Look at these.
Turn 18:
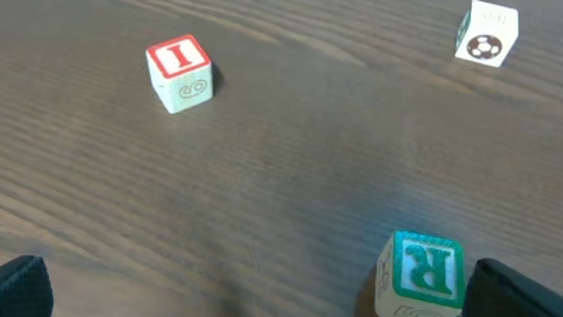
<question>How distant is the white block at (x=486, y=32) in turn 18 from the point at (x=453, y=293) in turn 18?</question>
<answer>Approximately 18.3 centimetres.</answer>
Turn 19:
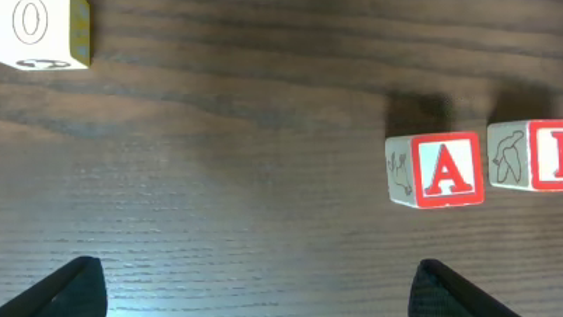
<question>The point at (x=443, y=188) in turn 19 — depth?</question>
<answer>Approximately 19.1 centimetres.</answer>
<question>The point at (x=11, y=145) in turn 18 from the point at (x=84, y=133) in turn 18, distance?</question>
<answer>Approximately 4.1 centimetres.</answer>
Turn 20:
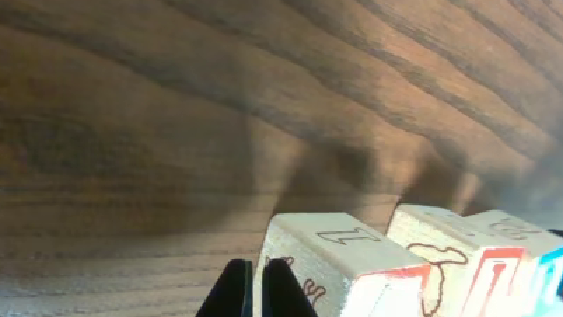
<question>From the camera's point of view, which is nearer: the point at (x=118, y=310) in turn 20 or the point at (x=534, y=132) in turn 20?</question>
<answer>The point at (x=118, y=310) in turn 20.</answer>
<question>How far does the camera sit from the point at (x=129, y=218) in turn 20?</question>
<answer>Approximately 9.4 centimetres.</answer>
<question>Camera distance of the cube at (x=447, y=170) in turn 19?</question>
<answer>Approximately 19.1 centimetres.</answer>
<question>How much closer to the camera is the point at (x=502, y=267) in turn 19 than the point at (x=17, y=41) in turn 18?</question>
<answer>7.5 centimetres.</answer>
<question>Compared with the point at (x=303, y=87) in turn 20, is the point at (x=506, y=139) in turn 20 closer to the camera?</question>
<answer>No.</answer>
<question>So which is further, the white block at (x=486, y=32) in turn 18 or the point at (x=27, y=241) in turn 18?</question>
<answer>The white block at (x=486, y=32) in turn 18.</answer>
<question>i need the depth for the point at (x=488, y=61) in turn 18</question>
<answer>Approximately 31.4 centimetres.</answer>
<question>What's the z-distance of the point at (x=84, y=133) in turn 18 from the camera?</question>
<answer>Approximately 26.0 centimetres.</answer>
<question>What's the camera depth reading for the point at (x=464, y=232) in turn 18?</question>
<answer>Approximately 24.4 centimetres.</answer>
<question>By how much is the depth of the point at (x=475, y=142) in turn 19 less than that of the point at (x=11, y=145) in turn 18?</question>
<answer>6.0 centimetres.</answer>
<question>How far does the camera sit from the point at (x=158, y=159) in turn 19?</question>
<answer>Approximately 20.4 centimetres.</answer>
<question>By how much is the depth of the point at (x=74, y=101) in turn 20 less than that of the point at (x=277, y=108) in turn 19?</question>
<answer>13.2 centimetres.</answer>
